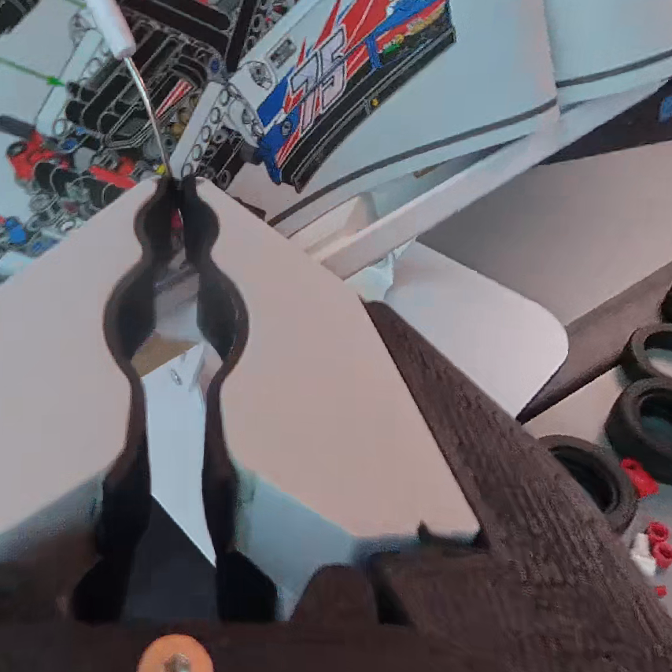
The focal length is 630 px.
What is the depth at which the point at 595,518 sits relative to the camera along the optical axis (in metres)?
0.078

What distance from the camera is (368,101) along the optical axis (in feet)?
0.571

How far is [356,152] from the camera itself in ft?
0.586

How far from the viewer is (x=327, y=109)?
0.554ft

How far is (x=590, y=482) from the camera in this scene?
0.319 m

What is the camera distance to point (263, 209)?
6.60 inches
